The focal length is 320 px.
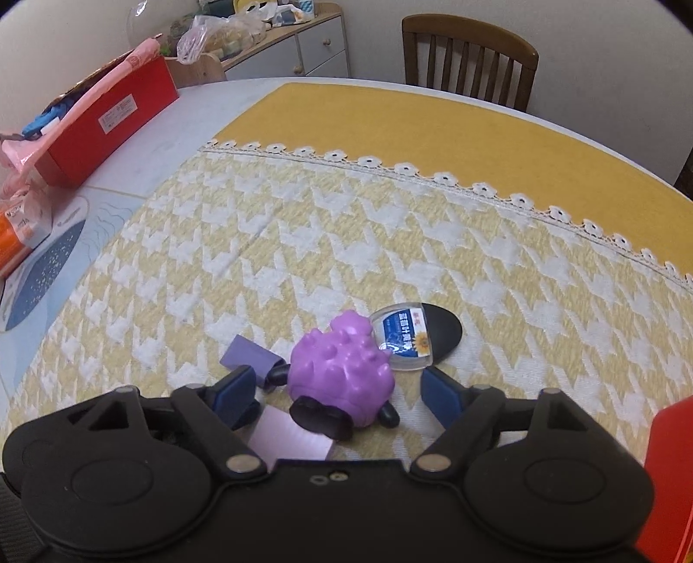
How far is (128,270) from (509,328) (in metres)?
0.310

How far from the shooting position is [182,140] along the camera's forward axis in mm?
374

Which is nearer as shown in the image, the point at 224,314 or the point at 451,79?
the point at 224,314

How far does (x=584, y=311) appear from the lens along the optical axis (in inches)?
6.99

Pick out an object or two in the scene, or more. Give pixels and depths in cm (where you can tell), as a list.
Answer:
- wooden chair [471,32]: 61.3 cm
- darker purple block [249,353]: 18.0 cm
- blue label [415,338]: 17.0 cm
- pink block [285,438]: 15.3 cm
- red box [667,476]
- sheep toy [341,372]: 13.5 cm

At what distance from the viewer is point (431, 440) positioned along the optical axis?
0.155 m

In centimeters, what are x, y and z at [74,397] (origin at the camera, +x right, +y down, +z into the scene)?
(-21.7, 8.3, 18.7)

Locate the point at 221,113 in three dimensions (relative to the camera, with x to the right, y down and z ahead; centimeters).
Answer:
(-17.4, -26.8, 39.9)

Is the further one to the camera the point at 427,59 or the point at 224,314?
the point at 427,59

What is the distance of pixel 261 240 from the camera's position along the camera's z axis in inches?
9.57

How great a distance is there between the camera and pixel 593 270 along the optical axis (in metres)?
0.192

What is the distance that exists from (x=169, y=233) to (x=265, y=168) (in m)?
0.112

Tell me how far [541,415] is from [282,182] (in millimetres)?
269

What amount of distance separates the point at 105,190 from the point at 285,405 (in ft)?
1.333

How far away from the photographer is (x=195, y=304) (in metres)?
0.219

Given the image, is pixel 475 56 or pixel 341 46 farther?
pixel 341 46

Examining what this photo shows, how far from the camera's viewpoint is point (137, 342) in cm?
20.8

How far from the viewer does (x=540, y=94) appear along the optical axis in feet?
2.366
